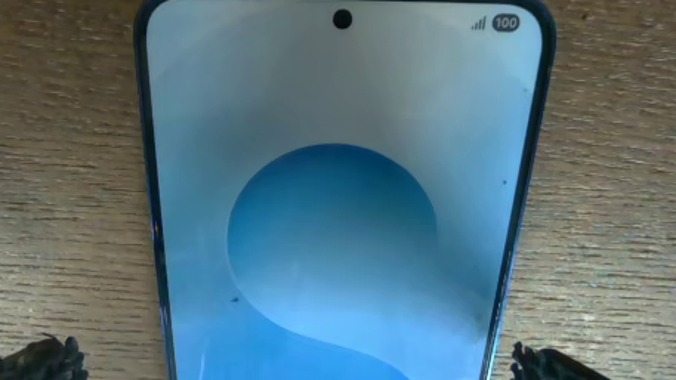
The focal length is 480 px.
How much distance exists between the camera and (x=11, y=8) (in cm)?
9.4

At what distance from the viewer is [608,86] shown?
0.338 ft

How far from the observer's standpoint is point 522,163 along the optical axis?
0.099 metres

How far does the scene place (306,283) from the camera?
0.107 metres

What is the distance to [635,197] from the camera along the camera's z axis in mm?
112

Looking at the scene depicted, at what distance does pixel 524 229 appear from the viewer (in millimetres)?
113

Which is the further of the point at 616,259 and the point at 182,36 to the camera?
the point at 616,259

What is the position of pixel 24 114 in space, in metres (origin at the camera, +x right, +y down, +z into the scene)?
(-0.069, -0.017, 0.101)

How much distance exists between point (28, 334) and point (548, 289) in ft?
0.433

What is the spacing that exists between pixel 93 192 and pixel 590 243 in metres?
0.116

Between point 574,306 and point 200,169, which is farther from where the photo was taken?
point 574,306

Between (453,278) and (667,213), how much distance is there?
0.170 ft

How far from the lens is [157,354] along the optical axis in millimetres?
122

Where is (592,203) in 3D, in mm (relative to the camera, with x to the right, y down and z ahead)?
(57, 3, 112)

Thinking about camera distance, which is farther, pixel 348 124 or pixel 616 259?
pixel 616 259

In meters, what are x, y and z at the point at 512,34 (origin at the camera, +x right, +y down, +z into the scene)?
(0.032, -0.028, 0.090)

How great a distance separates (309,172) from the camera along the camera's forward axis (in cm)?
9.8

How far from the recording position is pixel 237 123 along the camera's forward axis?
0.094 metres

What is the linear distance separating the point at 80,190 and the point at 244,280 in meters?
0.043

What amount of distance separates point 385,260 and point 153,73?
61mm

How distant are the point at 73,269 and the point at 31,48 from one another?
0.171ft
